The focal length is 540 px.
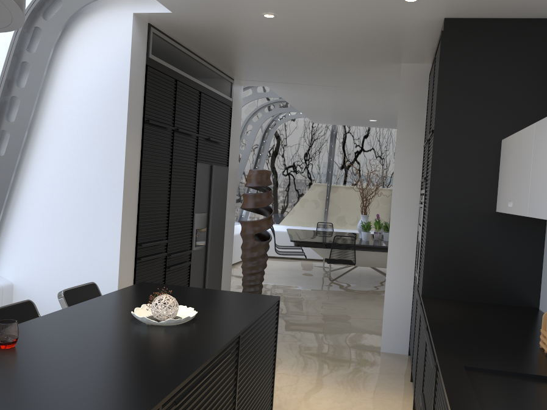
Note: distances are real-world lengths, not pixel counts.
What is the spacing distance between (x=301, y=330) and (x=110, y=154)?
2960 mm

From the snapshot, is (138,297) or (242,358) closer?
(242,358)

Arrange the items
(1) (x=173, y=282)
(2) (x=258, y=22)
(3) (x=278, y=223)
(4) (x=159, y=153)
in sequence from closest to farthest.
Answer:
(2) (x=258, y=22)
(4) (x=159, y=153)
(1) (x=173, y=282)
(3) (x=278, y=223)

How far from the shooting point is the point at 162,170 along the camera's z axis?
5.03 metres

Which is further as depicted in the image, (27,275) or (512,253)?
(27,275)

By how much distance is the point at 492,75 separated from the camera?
3.83 meters

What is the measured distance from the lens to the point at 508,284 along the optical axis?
151 inches

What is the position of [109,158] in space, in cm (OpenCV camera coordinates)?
(-133, -38, 442)

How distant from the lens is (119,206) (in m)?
4.40

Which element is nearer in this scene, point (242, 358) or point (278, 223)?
point (242, 358)

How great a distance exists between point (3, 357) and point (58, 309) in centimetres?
254

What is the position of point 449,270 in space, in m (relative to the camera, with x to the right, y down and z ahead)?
(1.29, 0.48, 3.92)

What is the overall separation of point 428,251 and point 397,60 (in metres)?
2.18

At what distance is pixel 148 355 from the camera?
226 centimetres

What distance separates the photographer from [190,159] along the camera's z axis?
223 inches

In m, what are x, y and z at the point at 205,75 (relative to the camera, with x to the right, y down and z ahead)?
(-0.83, -1.59, 6.68)

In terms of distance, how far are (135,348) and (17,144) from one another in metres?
2.87

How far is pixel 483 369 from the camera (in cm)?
235

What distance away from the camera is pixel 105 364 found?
2.13m

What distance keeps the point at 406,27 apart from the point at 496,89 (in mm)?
866

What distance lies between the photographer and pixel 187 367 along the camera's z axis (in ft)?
7.05

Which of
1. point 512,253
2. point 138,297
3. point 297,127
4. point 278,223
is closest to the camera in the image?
point 138,297

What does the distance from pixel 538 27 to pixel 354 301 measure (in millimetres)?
4964
